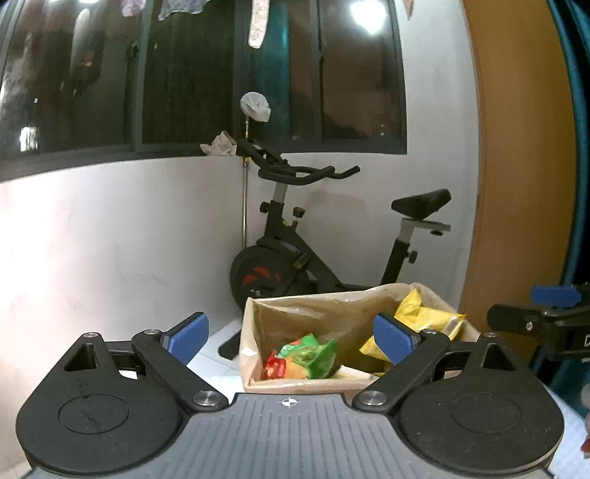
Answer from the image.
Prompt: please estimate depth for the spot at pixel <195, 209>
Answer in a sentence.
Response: From where the picture was taken, the spot at pixel <195, 209> is about 49.1 inches away.

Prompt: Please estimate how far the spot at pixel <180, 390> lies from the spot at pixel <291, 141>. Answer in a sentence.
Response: The distance of the spot at pixel <180, 390> from the spot at pixel <291, 141> is about 73.7 inches.

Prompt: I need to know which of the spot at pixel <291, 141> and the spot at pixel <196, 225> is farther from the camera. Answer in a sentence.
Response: Seen from the camera, of the spot at pixel <291, 141> and the spot at pixel <196, 225> the further one is the spot at pixel <291, 141>.

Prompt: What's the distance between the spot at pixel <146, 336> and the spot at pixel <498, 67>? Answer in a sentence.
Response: The segment joining the spot at pixel <146, 336> and the spot at pixel <498, 67> has a length of 35.7 inches.

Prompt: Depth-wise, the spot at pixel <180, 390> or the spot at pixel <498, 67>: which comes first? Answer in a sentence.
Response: Of the spot at pixel <180, 390> and the spot at pixel <498, 67>, the lower depth value goes to the spot at pixel <180, 390>.

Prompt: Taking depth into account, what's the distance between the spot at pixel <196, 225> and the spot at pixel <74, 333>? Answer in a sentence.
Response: The distance of the spot at pixel <196, 225> from the spot at pixel <74, 333> is about 29.7 inches.

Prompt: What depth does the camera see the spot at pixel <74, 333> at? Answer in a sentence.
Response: The distance from the camera to the spot at pixel <74, 333> is 28.2 inches.

